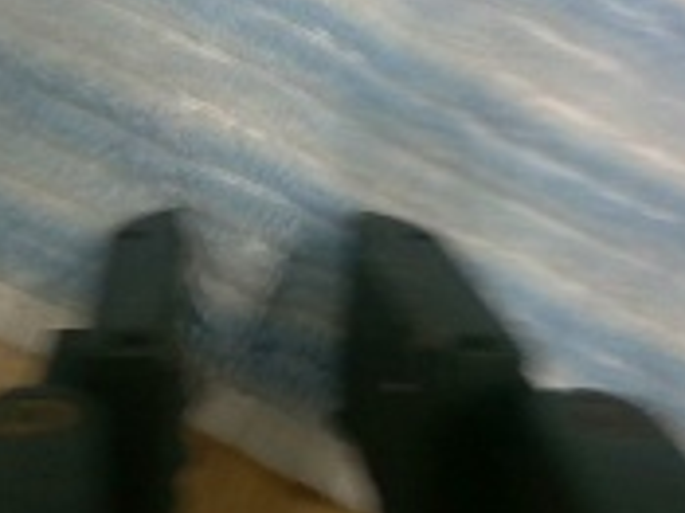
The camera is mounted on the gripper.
Report the depth value at point <365, 205>.
(a) 4.0 cm
(b) 2.4 cm
(c) 6.5 cm
(d) 10.8 cm
d
What distance is point <624, 373> from the camera at?
(a) 6.9 cm
(b) 12.4 cm
(c) 22.1 cm
b
distance camera point <643, 464>
(a) 4.3 cm
(b) 7.1 cm
b
How far back from the lens is point <127, 499>?
(a) 15.8 cm
(b) 3.6 cm
(c) 7.6 cm
c
i need the depth for point <135, 311>
(a) 11.3 cm
(b) 5.4 cm
(c) 7.8 cm
c
Say which is more distant from the camera: point <542, 483> or point <659, 295>.
(a) point <542, 483>
(b) point <659, 295>
b
